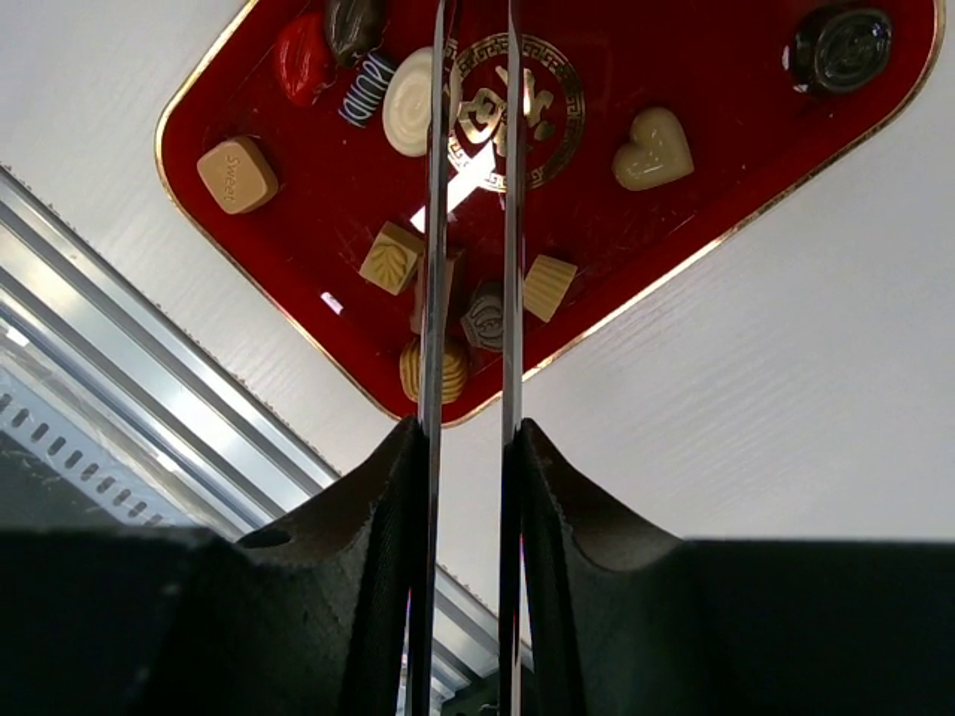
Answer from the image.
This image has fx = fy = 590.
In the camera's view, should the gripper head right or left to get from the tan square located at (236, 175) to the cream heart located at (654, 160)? right
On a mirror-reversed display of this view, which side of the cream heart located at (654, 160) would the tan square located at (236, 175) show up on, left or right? right
